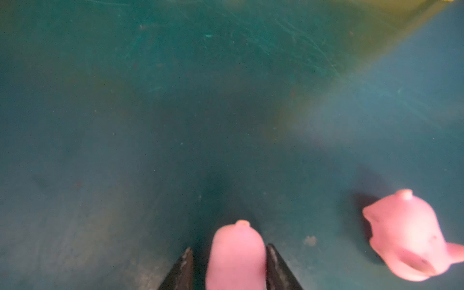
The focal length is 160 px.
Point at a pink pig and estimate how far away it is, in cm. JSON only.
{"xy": [235, 271], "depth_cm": 7.8}
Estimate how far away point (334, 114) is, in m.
0.12
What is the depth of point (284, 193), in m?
0.11
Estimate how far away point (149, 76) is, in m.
0.11
